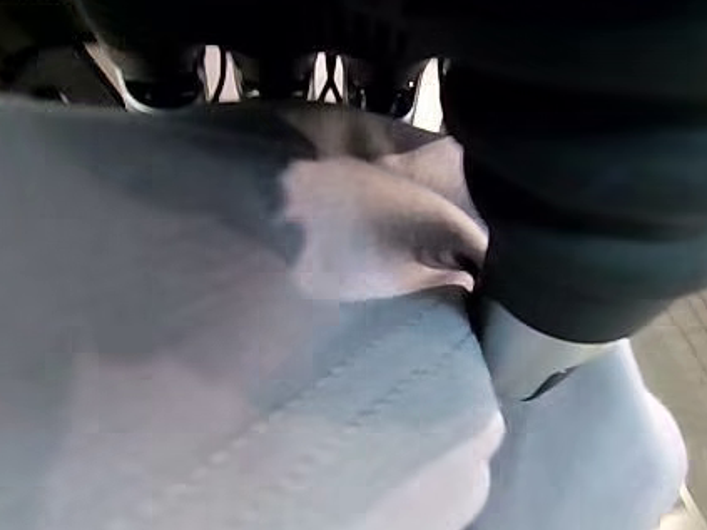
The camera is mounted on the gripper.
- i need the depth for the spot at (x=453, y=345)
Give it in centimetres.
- 10.1 cm
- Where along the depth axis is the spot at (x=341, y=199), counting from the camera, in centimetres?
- 10.9 cm
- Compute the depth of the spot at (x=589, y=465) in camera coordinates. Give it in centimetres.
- 10.9 cm
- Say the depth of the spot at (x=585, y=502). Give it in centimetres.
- 10.8 cm
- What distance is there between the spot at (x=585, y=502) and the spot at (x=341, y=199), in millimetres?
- 84 mm
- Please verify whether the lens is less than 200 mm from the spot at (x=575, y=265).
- yes
